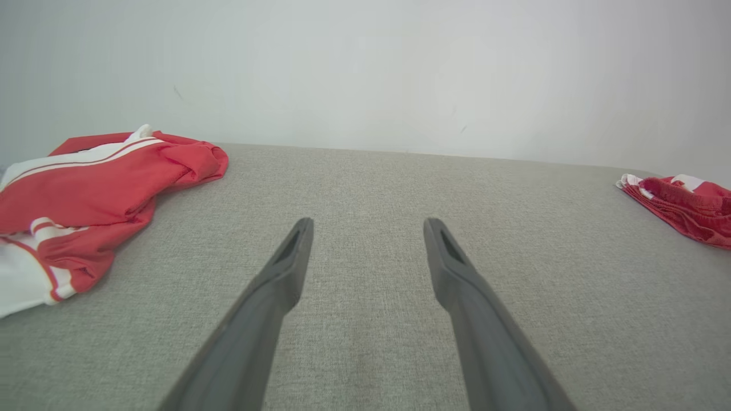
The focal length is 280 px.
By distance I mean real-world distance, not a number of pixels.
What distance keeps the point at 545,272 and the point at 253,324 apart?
0.839 ft

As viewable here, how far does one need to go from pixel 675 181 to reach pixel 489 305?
538 mm

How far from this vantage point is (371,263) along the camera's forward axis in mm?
228

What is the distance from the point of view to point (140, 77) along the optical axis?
49.2 centimetres

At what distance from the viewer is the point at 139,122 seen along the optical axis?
1.753ft

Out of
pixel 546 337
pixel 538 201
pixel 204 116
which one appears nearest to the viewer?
pixel 546 337

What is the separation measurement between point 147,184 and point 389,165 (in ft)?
0.887

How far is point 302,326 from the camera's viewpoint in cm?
18.3

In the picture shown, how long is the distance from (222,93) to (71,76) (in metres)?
0.270

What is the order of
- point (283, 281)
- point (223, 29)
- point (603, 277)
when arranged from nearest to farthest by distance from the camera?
point (283, 281)
point (603, 277)
point (223, 29)

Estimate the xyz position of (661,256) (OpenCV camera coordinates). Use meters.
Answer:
(0.312, 0.063, 0.278)

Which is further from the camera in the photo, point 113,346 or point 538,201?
point 538,201

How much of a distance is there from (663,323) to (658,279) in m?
0.055

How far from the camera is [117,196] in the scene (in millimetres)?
232

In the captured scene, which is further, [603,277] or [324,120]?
[324,120]

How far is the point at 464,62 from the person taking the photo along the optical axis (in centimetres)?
52.6

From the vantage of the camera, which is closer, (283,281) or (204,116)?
(283,281)

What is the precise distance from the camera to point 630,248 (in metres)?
0.282

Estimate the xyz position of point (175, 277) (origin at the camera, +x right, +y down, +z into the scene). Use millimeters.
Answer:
(-138, 59, 203)

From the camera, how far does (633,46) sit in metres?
0.529

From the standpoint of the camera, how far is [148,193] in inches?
9.68

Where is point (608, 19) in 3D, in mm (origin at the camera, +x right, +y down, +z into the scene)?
(463, -335, 500)

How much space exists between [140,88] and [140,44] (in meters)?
0.078
